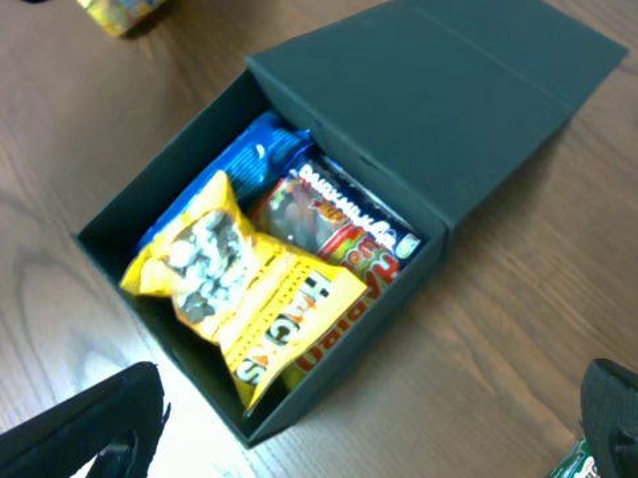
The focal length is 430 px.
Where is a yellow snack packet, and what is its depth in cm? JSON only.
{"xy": [261, 298], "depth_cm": 29.5}
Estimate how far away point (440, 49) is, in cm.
37.4
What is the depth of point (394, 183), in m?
0.288
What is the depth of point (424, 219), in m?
0.288
